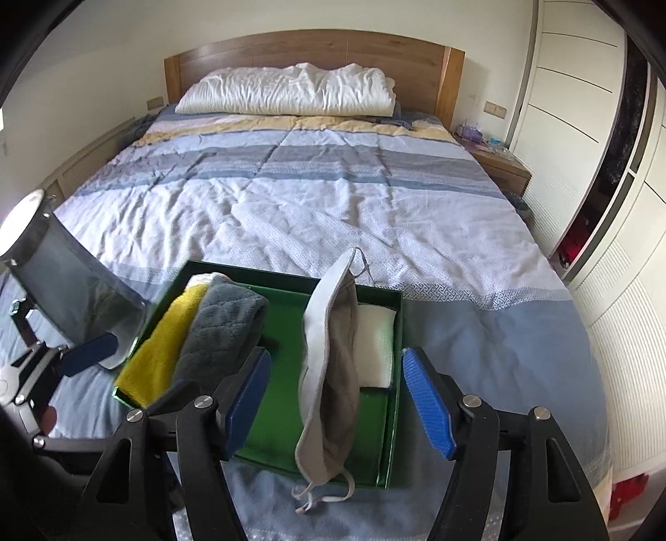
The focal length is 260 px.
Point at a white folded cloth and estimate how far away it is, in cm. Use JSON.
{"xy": [377, 346], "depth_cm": 26.8}
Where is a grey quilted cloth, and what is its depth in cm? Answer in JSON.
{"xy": [221, 329], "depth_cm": 23.3}
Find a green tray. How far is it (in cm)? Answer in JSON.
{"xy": [287, 433], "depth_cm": 22.2}
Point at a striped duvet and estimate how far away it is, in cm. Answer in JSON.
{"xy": [316, 208], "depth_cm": 45.8}
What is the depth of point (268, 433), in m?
0.22
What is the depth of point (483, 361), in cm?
27.2
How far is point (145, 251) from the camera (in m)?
0.37
